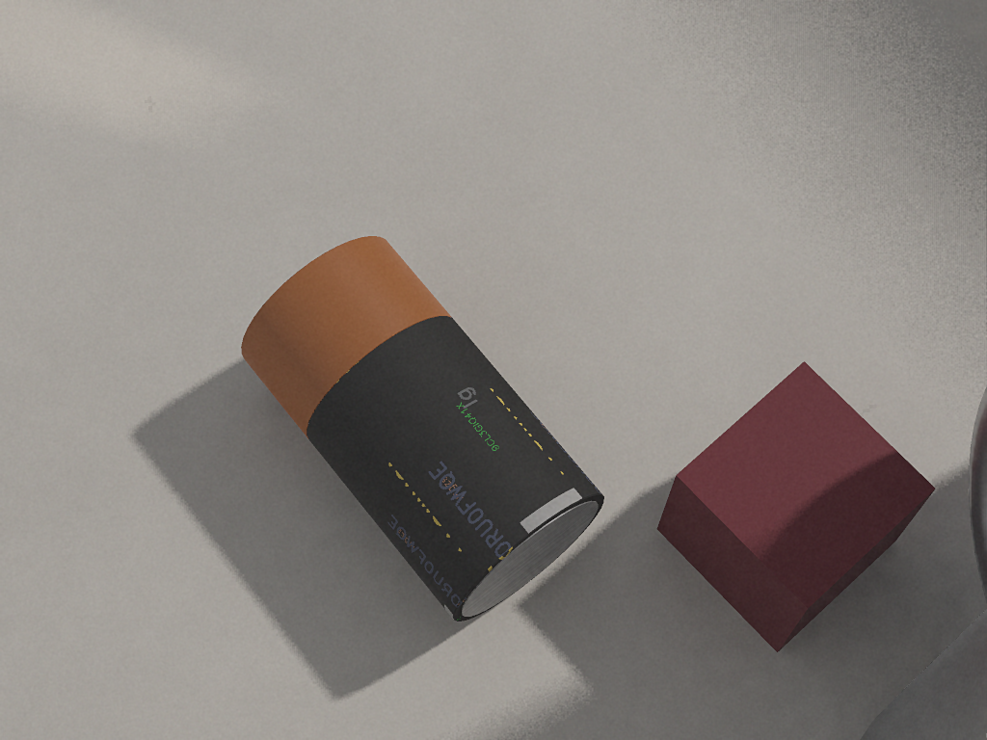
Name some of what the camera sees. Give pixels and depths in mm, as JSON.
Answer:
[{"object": "battery", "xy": [419, 426], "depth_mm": 320}]

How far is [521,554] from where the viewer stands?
12.63 inches

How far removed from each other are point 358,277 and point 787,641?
98 mm

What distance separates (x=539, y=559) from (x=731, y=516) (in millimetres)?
36

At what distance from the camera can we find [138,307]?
362 mm

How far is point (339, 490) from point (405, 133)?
0.074 meters

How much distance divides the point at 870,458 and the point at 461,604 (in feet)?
0.237

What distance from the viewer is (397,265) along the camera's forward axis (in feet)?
1.106

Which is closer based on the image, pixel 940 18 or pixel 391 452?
pixel 391 452

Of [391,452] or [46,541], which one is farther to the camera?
[46,541]

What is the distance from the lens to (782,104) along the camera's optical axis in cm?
38.2

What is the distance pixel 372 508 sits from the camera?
328 millimetres

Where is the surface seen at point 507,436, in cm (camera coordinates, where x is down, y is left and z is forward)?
(1.1, -0.2, 32.1)

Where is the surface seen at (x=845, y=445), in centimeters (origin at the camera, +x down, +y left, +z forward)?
(1.3, -5.9, 32.3)

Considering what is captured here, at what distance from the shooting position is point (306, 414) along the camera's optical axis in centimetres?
33.1

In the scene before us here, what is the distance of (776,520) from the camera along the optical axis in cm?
31.8

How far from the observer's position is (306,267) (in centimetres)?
33.0

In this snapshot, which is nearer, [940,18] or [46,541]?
[46,541]
